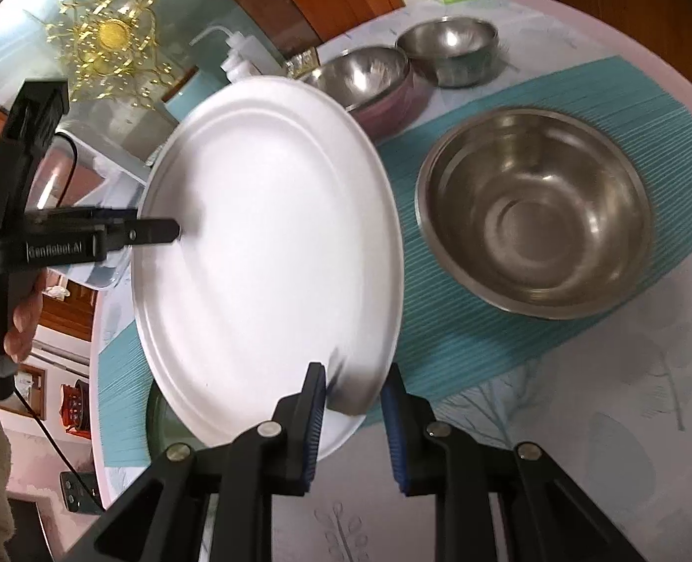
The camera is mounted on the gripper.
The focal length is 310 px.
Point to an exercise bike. This image doesn't seem to have an exercise bike in it.
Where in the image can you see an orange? I don't see the orange anywhere in the frame.
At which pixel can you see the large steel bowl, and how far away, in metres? (534, 214), 0.18 m
